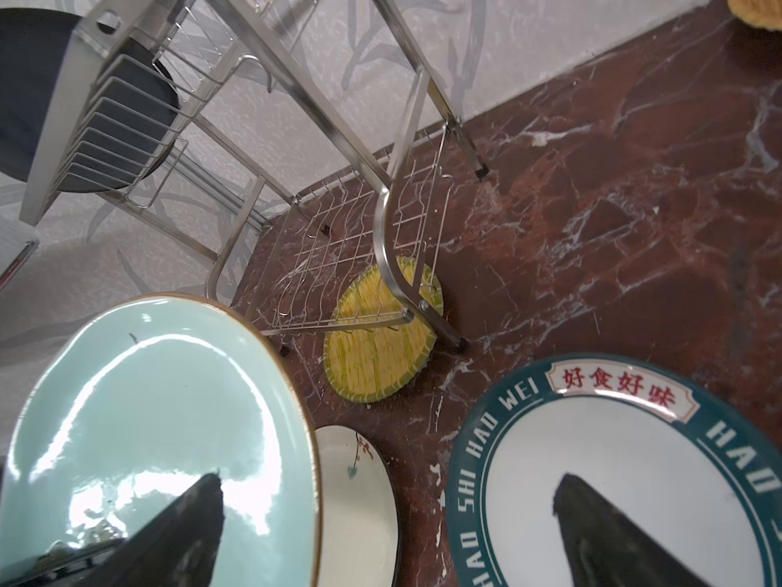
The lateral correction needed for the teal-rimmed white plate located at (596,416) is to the right.
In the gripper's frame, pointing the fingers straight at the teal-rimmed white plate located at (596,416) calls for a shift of 15.7 cm to the right and 9.4 cm down.
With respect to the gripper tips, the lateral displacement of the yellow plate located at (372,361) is 1.1 cm to the left.
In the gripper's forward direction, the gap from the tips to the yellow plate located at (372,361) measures 26.4 cm.
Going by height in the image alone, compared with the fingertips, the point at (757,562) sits lower.
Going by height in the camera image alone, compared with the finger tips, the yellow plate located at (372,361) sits higher.
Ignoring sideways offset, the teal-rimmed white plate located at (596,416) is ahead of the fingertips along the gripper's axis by 11.8 cm.
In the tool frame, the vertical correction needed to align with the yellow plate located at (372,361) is 15.5 cm down.
